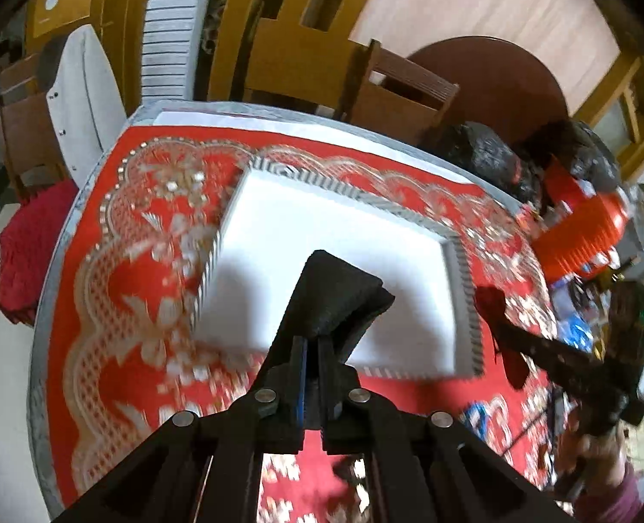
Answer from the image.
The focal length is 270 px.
How do the black cloth pouch seen at (335, 292) and the red pouch seen at (492, 305) compare, which is closer to the camera?
The closer one is the black cloth pouch.
What's the camera's distance to point (267, 91)?
The depth is 76.0 centimetres.
Does the camera see point (322, 234) at a greater distance than point (498, 210)?
no
